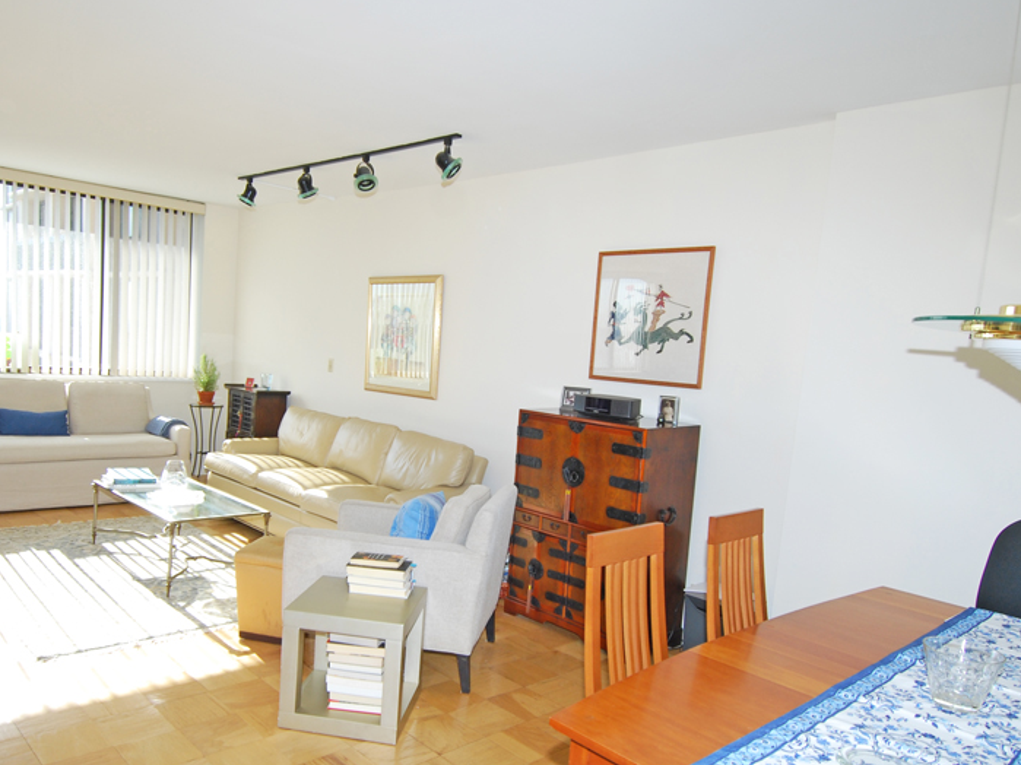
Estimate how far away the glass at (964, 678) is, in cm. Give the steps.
Endpoints: (924, 658), (1005, 658)
Real span ≈ 18.2 cm
Span in the image = 1005 - 924 = 81 px
Focal length ≈ 780 px
Depth = focal length · real span / span in the image = 780 · 18.2 / 81 = 175.3 cm
